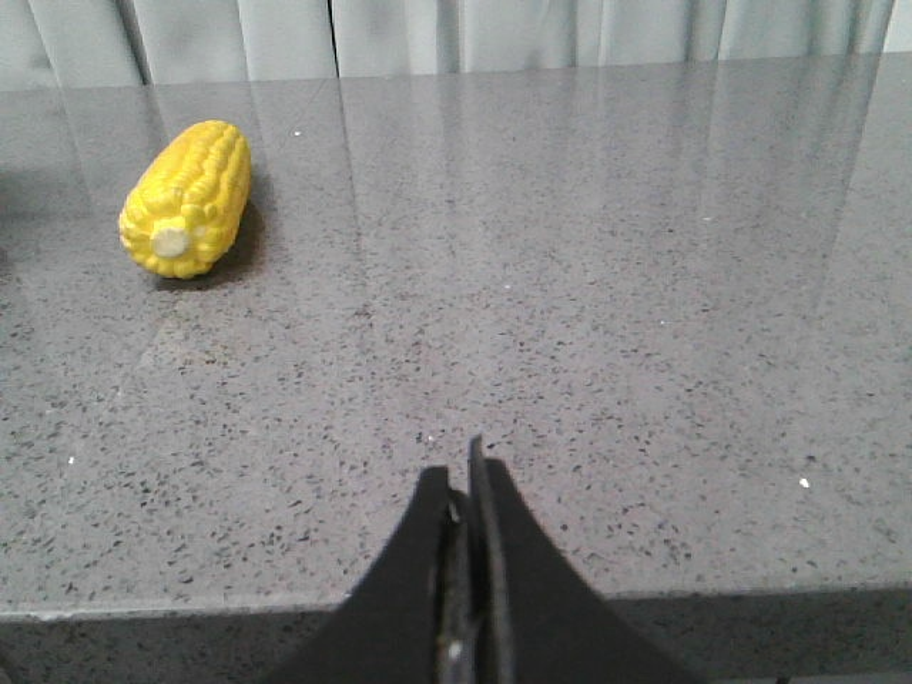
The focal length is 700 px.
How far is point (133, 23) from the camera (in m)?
0.695
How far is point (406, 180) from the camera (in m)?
0.445
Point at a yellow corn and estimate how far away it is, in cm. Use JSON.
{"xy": [185, 205], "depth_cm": 30.8}
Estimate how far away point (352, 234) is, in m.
0.375
